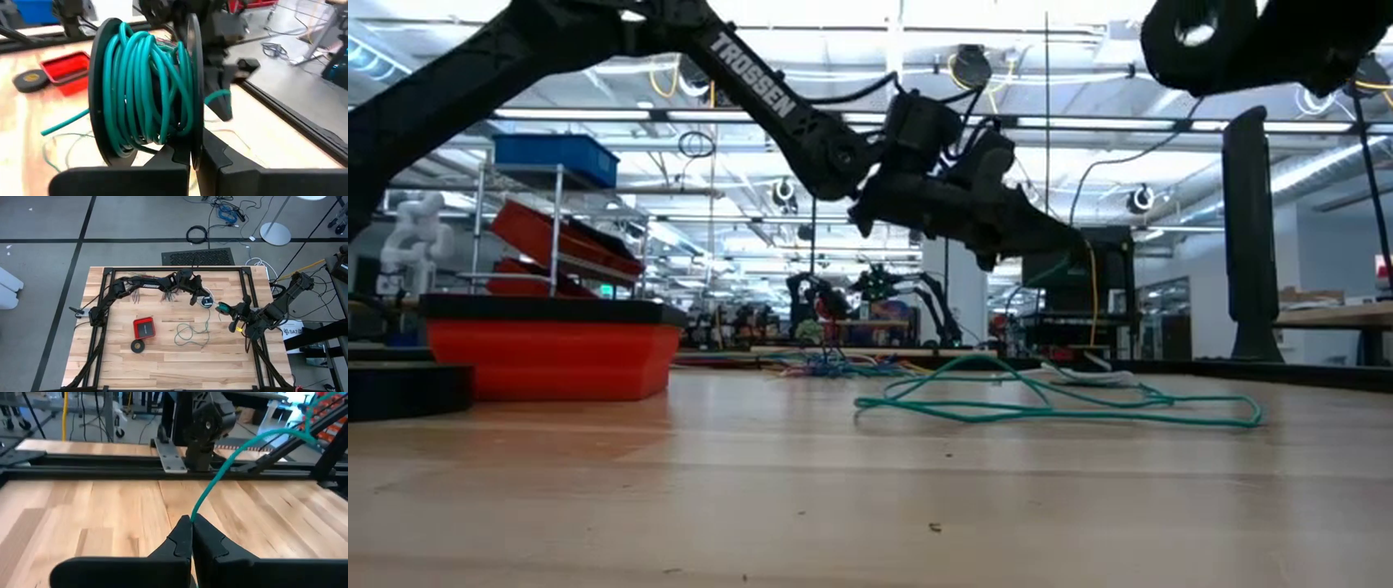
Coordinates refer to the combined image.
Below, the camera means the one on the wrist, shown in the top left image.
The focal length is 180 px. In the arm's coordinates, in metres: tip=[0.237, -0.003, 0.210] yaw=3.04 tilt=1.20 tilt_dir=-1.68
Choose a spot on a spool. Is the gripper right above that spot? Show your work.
Spool: at (145, 90)
Where the gripper would land: (191, 129)
Gap right in the image ≈ -0.024 m
Gap up in the image ≈ -0.007 m, ignoring height (the point only appears above the landing spot because of the viewpoint)
Image right, in the arm's axes = (cos(yaw), sin(yaw)) = (cos(3.04), sin(3.04)) = (-0.995, 0.101)
Image up, in the arm's axes = (-sin(yaw), cos(yaw)) = (-0.101, -0.995)
Move = gap right · image right + gap up · image up = -0.024 · (-0.995, 0.101) + (-0.007) · (-0.101, -0.995) = (0.025, 0.005) m
New position = tip + move = (0.237, -0.003) + (0.025, 0.005) = (0.262, 0.002) m
Length of the move = √(0.025² + 0.005²) = 0.025 m
Lined up (within 0.02 m)? 0.025 ≥ 0.02, so no
